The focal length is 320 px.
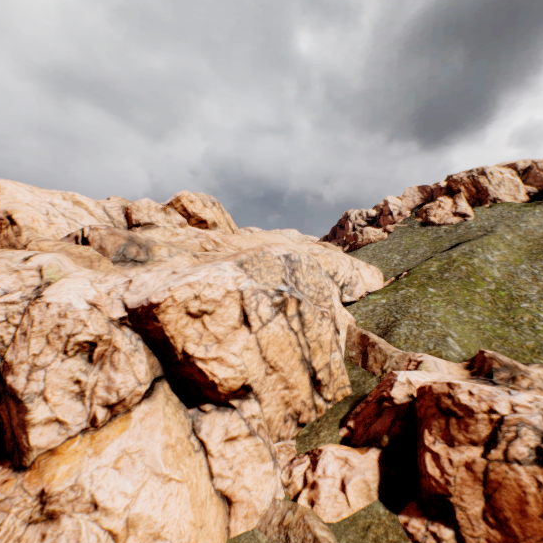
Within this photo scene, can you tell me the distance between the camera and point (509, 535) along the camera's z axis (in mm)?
13755

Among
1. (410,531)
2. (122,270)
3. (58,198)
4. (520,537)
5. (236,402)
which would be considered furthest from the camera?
(58,198)

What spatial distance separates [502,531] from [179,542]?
15864mm

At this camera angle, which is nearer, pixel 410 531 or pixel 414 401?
pixel 410 531

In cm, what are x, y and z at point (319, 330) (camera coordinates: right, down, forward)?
(430, 530, 2781)

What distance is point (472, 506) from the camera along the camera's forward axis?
1499cm

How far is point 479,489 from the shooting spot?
15107 mm

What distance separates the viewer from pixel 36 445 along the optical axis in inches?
704

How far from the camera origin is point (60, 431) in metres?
18.8

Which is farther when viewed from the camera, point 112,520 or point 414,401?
point 414,401

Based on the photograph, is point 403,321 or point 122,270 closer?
point 122,270

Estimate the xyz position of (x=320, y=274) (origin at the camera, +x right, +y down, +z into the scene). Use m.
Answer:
(4.93, 0.40, 31.54)

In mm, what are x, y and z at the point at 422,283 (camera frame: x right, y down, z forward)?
(23041, 1946, 47393)

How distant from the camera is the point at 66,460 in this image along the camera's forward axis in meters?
17.2

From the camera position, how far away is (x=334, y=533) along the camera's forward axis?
55.0ft

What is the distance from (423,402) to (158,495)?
16.7 meters

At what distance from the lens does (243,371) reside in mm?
22144

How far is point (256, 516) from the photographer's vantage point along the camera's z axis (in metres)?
18.5

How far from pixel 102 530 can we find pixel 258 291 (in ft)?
53.5

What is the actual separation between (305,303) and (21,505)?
20.7 m

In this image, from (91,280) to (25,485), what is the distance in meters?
14.4

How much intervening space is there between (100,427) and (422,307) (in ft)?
121

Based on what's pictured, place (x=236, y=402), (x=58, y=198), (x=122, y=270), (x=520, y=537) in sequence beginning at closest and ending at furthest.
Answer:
1. (x=520, y=537)
2. (x=236, y=402)
3. (x=122, y=270)
4. (x=58, y=198)
